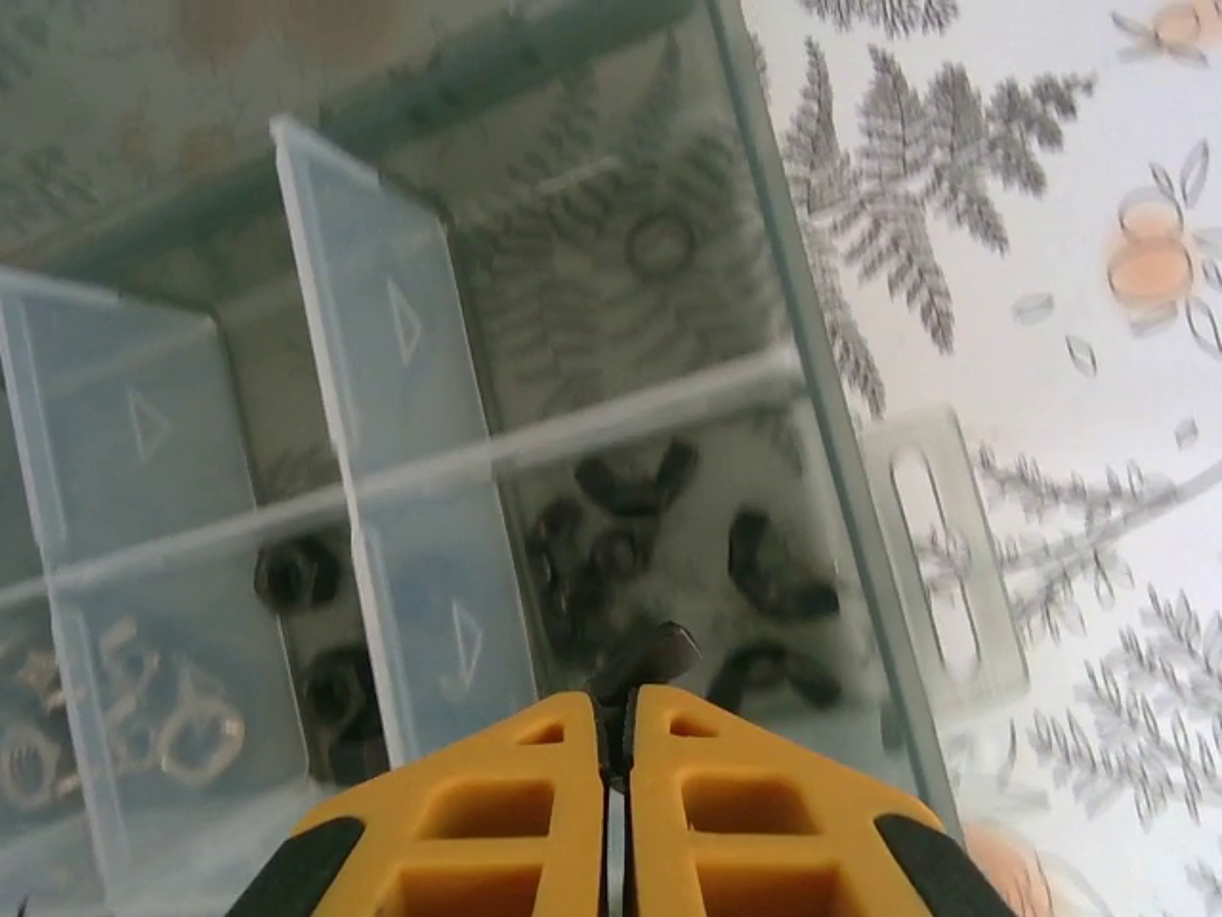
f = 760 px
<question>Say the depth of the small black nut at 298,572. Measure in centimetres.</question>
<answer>19 cm</answer>
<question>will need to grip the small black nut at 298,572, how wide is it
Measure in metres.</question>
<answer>0.02 m</answer>
